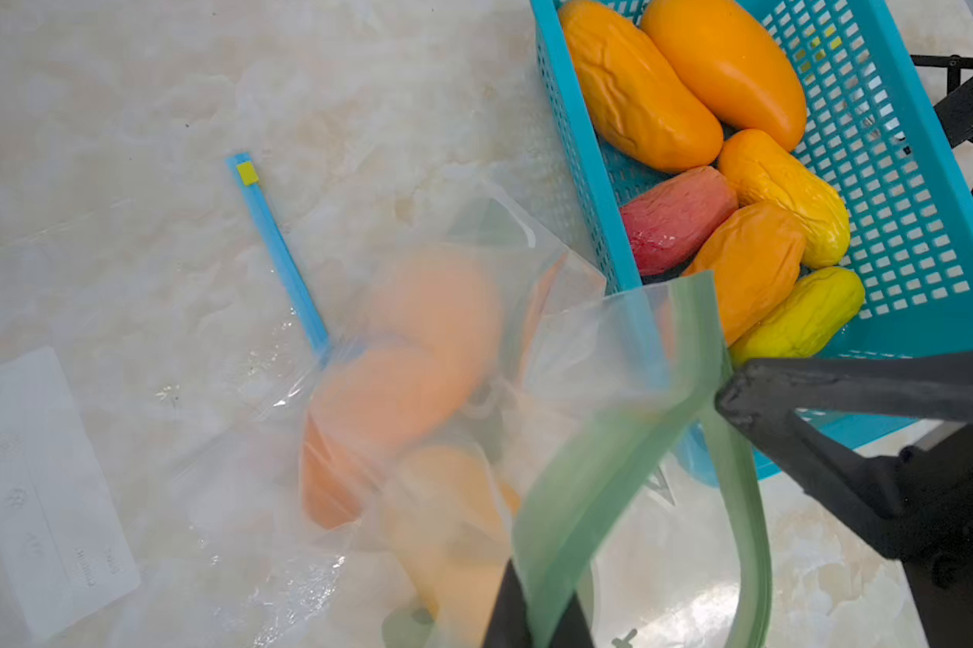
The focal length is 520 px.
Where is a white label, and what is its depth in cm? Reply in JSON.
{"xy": [66, 553], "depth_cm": 27.9}
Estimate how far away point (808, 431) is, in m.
0.119
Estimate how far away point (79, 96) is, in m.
0.333
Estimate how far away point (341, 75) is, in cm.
37.6
